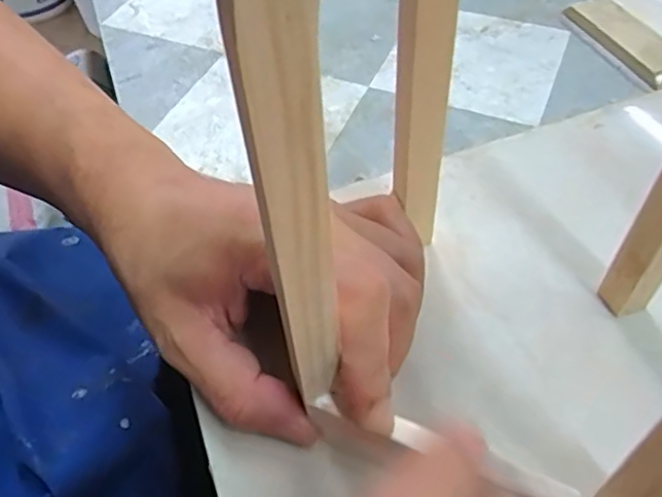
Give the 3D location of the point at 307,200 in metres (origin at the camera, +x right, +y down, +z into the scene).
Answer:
(-0.005, -0.011, 0.130)

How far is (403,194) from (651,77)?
0.21 m

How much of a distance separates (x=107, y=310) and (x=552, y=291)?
1.015 ft

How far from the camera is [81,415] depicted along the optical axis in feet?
1.16

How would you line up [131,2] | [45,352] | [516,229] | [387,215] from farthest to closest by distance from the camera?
[131,2] > [45,352] > [516,229] > [387,215]

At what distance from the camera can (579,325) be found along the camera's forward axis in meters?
0.26

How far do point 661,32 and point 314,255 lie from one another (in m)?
0.36

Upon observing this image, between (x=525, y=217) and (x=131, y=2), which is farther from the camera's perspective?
(x=131, y=2)

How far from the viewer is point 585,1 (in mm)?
413

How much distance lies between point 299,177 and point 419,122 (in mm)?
122

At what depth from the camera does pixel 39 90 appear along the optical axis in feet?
0.86

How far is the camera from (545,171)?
32.0 centimetres

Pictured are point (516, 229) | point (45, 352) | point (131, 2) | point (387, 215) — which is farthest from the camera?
point (131, 2)

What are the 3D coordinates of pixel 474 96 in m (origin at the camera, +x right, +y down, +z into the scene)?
(0.088, -0.093, 0.366)

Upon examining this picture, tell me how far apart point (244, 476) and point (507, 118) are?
0.807 feet

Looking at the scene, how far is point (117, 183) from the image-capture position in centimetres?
24.3

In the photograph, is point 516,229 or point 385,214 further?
point 516,229

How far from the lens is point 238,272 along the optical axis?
0.686 feet

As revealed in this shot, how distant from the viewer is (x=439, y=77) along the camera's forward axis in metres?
0.22

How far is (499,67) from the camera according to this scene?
0.38m

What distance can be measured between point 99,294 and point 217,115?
175mm

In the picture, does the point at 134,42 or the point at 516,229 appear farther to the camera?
the point at 134,42

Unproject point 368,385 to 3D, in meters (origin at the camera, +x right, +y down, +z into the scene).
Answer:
(0.012, 0.045, 0.196)
